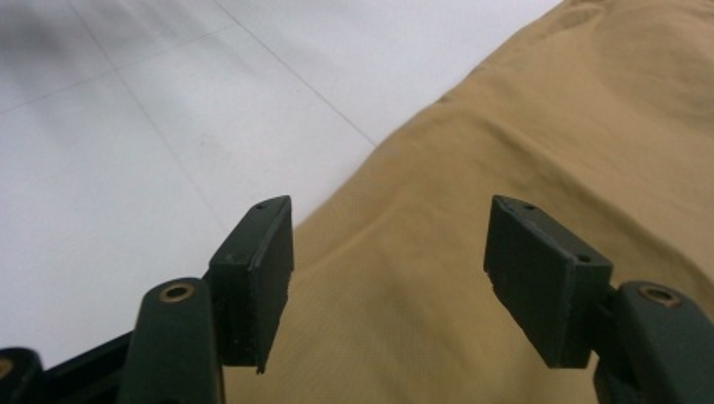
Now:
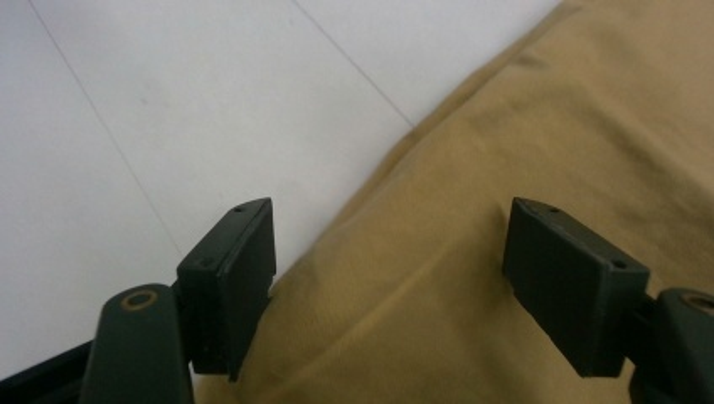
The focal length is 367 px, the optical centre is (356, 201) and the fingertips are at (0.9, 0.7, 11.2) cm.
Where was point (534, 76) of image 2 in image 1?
[449, 106]
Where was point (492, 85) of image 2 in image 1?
[424, 113]
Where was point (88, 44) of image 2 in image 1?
[165, 111]
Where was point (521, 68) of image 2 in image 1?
[441, 103]
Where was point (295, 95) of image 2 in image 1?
[301, 135]
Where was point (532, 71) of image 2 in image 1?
[449, 104]
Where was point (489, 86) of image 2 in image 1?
[422, 114]
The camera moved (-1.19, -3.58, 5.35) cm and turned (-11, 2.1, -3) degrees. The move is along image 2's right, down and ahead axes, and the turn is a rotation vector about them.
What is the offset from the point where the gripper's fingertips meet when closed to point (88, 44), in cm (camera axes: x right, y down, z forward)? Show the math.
Match in image 1: (165, 111)
Lens distortion: small
With the camera's turn undone = (165, 111) rotated by (11, -2.1, 3) degrees = (140, 17)
Shift in x = 140 − 88 = 52 px
Pixels from centre = 140 − 356 = -216 px
Depth = (focal length × move right − pixels from centre × move ahead) / shift = (367 × (-1.19) − (-216) × 5.35) / 52 = (-436.73 − (-1155.6)) / 52 = 718.87 / 52 = 13.8 cm
Right of the camera ≈ -10.2 cm
Down from the camera ≈ -6.0 cm
Offset = (right, down, depth) − fingertips = (-10.2, -6.0, 13.8) − (0.9, 0.7, 11.2) = (-11.1, -6.7, 2.6) cm
Between the fingers? no
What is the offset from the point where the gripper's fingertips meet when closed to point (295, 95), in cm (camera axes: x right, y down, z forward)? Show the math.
Match in image 1: (301, 135)
Lens distortion: small
With the camera's turn undone = (301, 135) rotated by (11, -2.1, 3) degrees = (289, 55)
Shift in y = 55 − 95 = -40 px
Pixels from centre = 55 − 201 = -146 px
Depth = (focal length × move down − pixels from centre × move ahead) / shift = (367 × (-3.58) − (-146) × 5.35) / (-40) = (-1313.86 − (-781.1)) / (-40) = -532.76 / (-40) = 13.3 cm
Right of the camera = (x − centre x) × depth / focal length = (295 − 356) × 13.3 / 367 = -2.2 cm
Down from the camera = (y − centre y) × depth / focal length = (95 − 201) × 13.3 / 367 = -3.8 cm
Offset = (right, down, depth) − fingertips = (-2.2, -3.8, 13.3) − (0.9, 0.7, 11.2) = (-3.1, -4.5, 2.1) cm
Between the fingers? no
